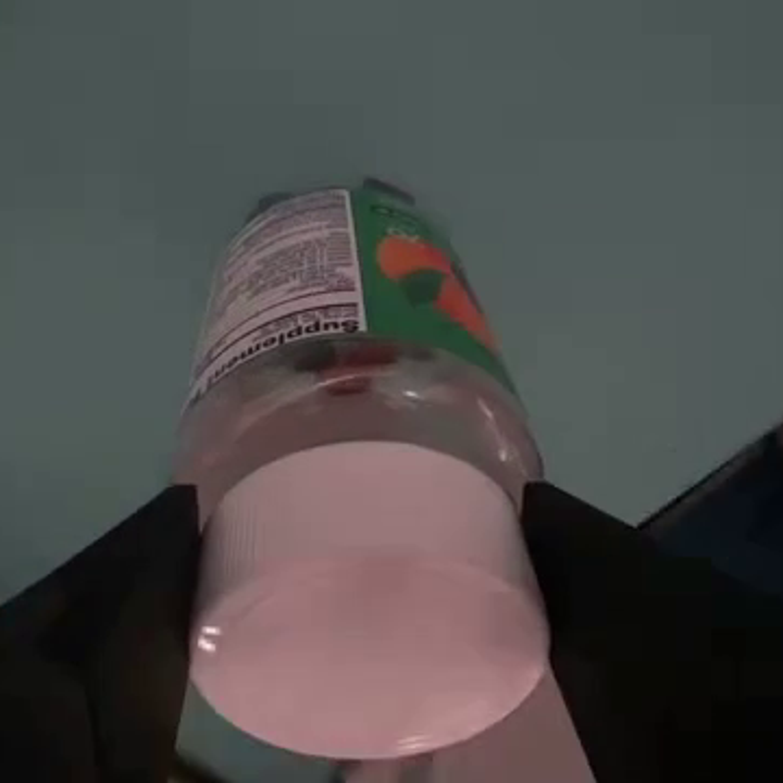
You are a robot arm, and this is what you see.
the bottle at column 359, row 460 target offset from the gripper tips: left 0.2 cm; up 1.6 cm; back 1.3 cm
